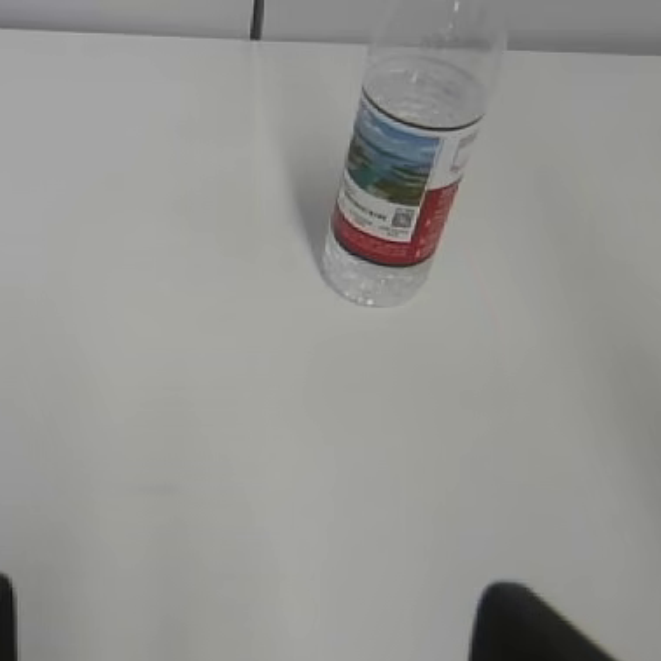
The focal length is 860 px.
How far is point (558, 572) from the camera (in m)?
0.383
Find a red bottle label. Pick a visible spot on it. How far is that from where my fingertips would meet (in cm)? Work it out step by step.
Where the fingertips would meet: pixel (256, 643), depth ~ 12.0 cm
Red bottle label: pixel (404, 166), depth ~ 41.6 cm
Forward = object depth - fingertip depth = 41.6 - 12.0 = 29.6 cm
Right of the fingertips ~ 7.9 cm
Down from the fingertips ~ -14.3 cm
Straight-line distance = sqrt(forward**2 + right**2 + down**2) = sqrt(29.6**2 + 7.9**2 + (-14.3)**2) = 33.8 cm
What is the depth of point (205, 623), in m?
0.351
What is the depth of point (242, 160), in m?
0.569
